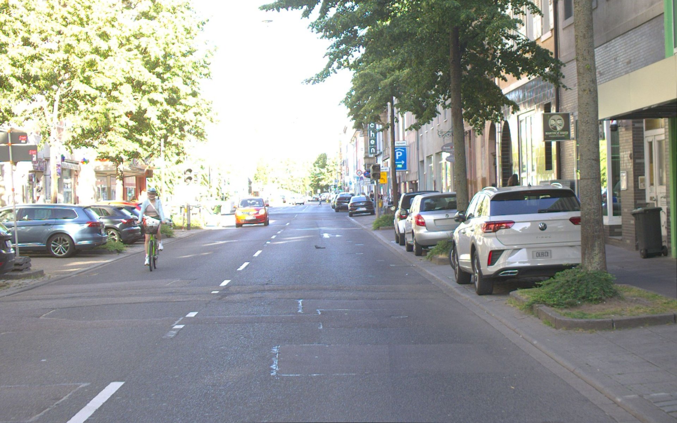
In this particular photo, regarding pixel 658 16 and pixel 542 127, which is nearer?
pixel 658 16

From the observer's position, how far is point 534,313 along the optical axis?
14025 mm

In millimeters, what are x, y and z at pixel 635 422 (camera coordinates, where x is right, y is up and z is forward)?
(1980, -1417, 7993)

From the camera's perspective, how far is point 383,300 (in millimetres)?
16604

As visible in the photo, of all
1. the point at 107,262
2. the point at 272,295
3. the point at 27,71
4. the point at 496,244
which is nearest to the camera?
the point at 496,244

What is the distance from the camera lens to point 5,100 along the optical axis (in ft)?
86.3

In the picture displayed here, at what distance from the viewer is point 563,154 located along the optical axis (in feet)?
110

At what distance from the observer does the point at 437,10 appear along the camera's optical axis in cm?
2462

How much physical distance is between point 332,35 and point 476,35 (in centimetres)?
361

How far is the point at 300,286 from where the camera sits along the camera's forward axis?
19449 millimetres

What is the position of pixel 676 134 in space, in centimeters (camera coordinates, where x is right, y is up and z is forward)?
(649, 139, 2305)

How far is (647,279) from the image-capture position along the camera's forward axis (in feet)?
56.9

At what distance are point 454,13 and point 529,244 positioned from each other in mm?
8234

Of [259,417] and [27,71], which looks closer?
[259,417]

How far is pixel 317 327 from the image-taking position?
13.5m

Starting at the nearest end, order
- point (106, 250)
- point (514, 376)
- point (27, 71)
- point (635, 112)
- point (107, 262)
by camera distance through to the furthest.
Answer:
point (514, 376)
point (635, 112)
point (27, 71)
point (107, 262)
point (106, 250)

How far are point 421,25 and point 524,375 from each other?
49.5 feet

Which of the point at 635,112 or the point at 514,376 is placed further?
the point at 635,112

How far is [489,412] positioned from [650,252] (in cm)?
1548

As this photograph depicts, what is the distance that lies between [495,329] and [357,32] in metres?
15.8

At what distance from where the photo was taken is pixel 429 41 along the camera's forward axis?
24.4 meters

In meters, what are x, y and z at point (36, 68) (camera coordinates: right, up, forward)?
(-6.31, 2.90, 25.41)

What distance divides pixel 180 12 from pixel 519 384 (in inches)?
1487
